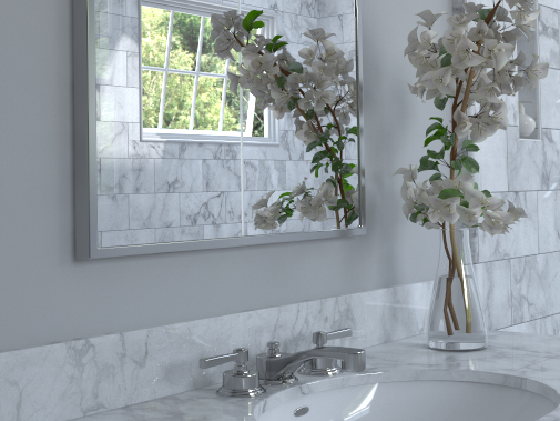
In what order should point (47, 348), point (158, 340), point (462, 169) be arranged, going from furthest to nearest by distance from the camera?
point (462, 169), point (158, 340), point (47, 348)

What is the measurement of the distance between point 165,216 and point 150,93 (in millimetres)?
191

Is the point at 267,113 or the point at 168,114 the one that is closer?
the point at 168,114

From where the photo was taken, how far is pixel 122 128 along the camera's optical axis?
57.6 inches

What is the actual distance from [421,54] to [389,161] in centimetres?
27

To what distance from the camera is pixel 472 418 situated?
167 centimetres

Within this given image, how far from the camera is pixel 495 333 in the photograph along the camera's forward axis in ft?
6.92

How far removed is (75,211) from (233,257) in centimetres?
35

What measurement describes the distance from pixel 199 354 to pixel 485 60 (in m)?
0.71

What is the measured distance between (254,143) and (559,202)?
369 cm

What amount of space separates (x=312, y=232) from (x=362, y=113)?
28cm

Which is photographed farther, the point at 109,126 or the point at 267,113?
the point at 267,113

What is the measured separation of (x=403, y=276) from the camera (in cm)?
210

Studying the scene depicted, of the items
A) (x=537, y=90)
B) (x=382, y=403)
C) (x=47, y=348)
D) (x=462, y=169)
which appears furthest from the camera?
(x=537, y=90)

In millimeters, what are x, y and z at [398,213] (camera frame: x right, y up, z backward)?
(252, -6, -2090)

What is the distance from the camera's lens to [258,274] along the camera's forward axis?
5.72 ft

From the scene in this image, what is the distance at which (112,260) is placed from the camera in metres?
1.49

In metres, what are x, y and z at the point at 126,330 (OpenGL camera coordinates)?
(-0.23, -0.18, -1.50)

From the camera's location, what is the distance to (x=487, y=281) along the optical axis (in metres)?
4.91

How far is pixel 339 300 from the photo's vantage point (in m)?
1.89

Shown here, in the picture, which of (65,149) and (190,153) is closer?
(65,149)

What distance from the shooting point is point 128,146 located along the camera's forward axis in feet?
4.83

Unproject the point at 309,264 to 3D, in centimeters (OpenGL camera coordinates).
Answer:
(6, -10, -186)
